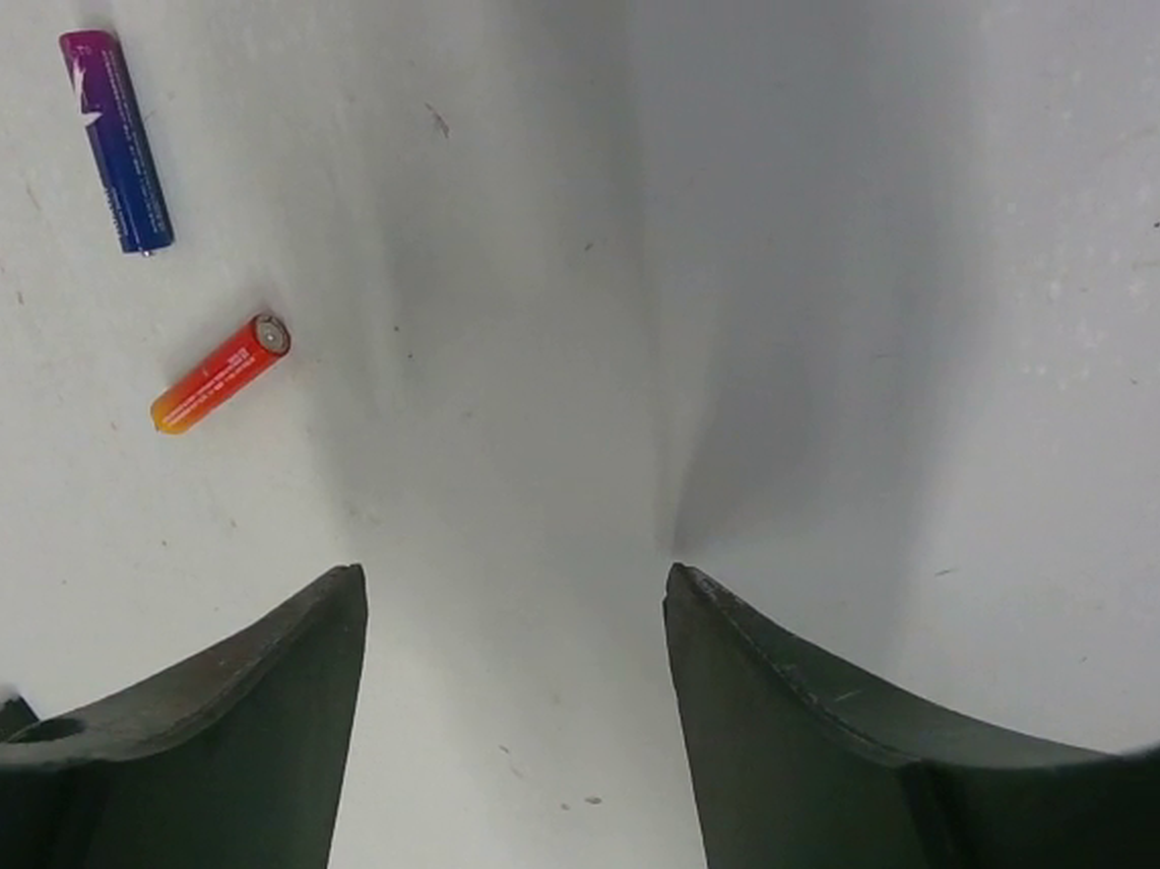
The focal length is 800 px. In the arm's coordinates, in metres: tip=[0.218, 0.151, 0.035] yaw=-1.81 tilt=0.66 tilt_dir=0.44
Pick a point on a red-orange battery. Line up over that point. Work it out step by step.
Red-orange battery: pixel (261, 340)
Spot straight below the gripper: (557, 540)
Offset right in the picture ≈ -0.064 m
Offset up in the picture ≈ 0.039 m
Picture right, in the arm's axes = (cos(yaw), sin(yaw)) = (cos(-1.81), sin(-1.81)) = (-0.237, -0.972)
Picture up, in the arm's axes = (-sin(yaw), cos(yaw)) = (0.972, -0.237)
Move = offset right × picture right + offset up × picture up = -0.064 × (-0.237, -0.972) + 0.039 × (0.972, -0.237) = (0.053, 0.053) m
Target = tip + move = (0.218, 0.151) + (0.053, 0.053) = (0.271, 0.204) m
Length of the move = √(0.053² + 0.053²) = 0.075 m
Lined up to begin with (within 0.02 m)? 0.075 ≥ 0.02, so no
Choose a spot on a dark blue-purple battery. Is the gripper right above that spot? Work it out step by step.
Dark blue-purple battery: pixel (94, 59)
Spot straight below the gripper: (557, 540)
Offset right in the picture ≈ -0.097 m
Offset up in the picture ≈ 0.094 m
Picture right, in the arm's axes = (cos(yaw), sin(yaw)) = (cos(-1.81), sin(-1.81)) = (-0.237, -0.972)
Picture up, in the arm's axes = (-sin(yaw), cos(yaw)) = (0.972, -0.237)
Move = offset right × picture right + offset up × picture up = -0.097 × (-0.237, -0.972) + 0.094 × (0.972, -0.237) = (0.114, 0.072) m
Target = tip + move = (0.218, 0.151) + (0.114, 0.072) = (0.332, 0.223) m
Length of the move = √(0.114² + 0.072²) = 0.135 m
Lined up (within 0.02 m)? 0.135 ≥ 0.02, so no
